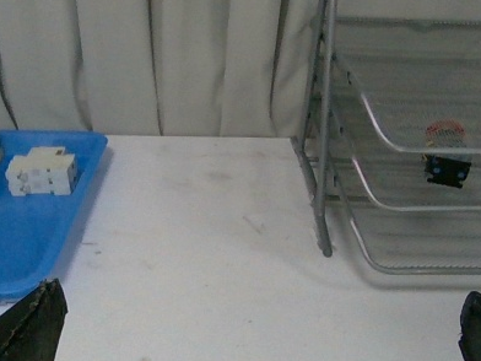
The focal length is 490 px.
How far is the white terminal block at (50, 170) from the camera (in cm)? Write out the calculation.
Real span ~ 8.5 cm
Opposite edges: (6, 172), (76, 170)
Span in the image = sqrt((76 - 6)**2 + (172 - 170)**2) = 70 px
Distance = focal length * real span / span in the image = 490 * 8.5 / 70 = 59.5 cm
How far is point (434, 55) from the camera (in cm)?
67.4
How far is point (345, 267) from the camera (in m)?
0.505
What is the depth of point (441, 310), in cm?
45.4
